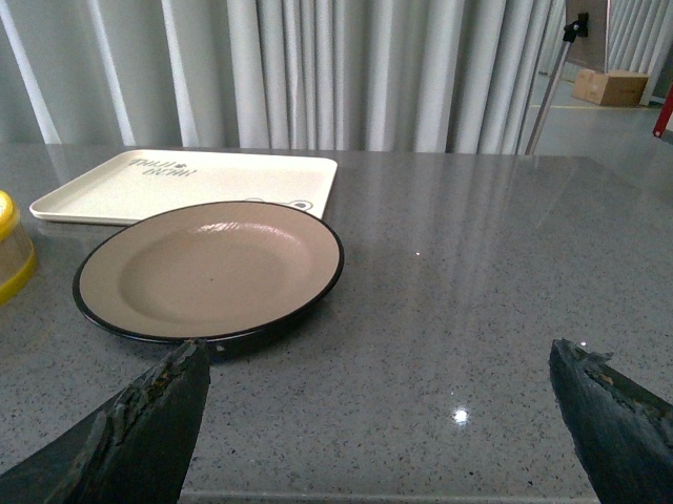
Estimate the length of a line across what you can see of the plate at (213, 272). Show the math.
Actual size ≈ 21.6 cm
Edge pixels: (78, 271), (341, 271)
Size in pixels = 341 - 78 = 263 px
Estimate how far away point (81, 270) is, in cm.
34.3
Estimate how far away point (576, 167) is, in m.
0.739
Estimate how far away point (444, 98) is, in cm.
75.3
